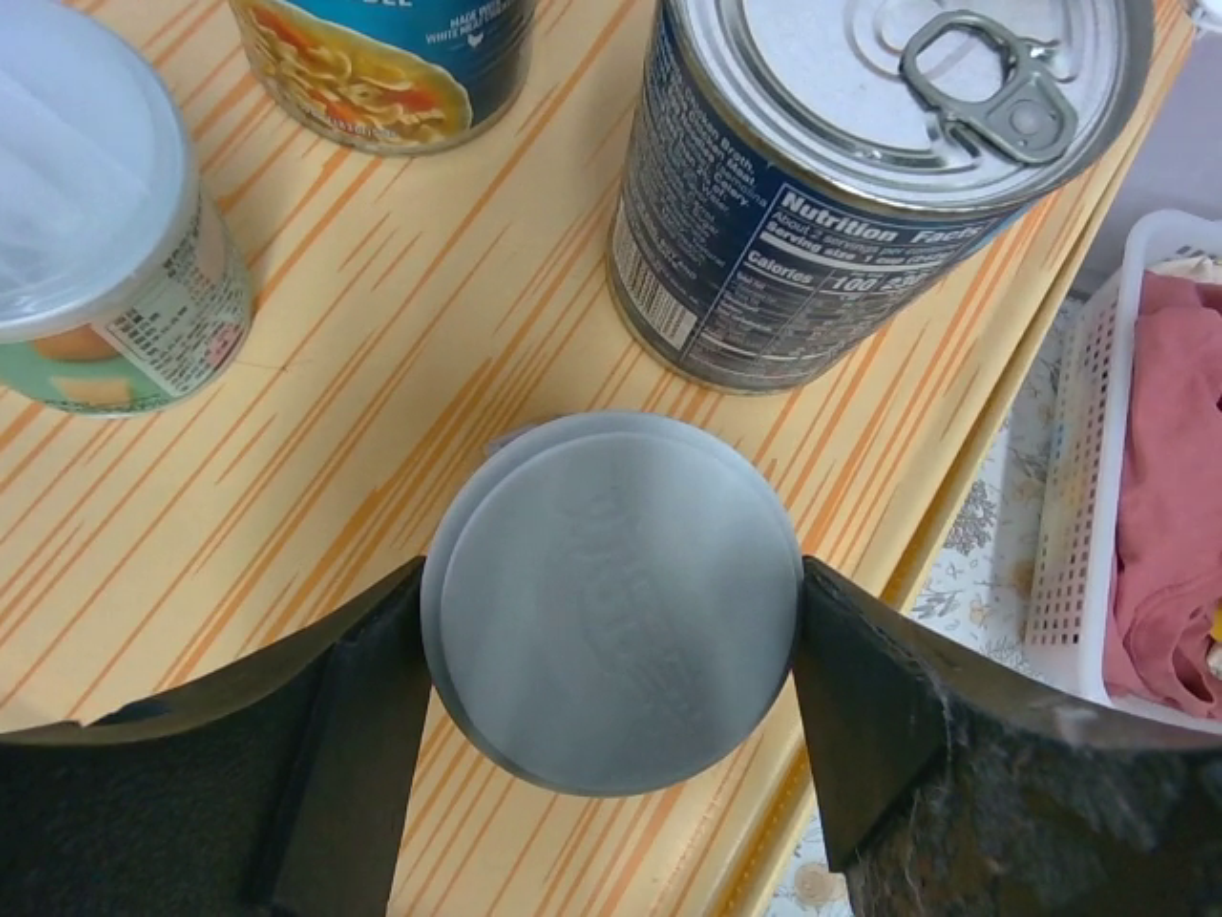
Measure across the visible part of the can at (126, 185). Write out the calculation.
Real size ~ 8.3 cm
Edges: (126, 44), (126, 413)
Size in the image = 413 - 44 = 369 px
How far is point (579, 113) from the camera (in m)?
0.23
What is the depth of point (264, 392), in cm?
20.1
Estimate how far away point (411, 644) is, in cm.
11.3
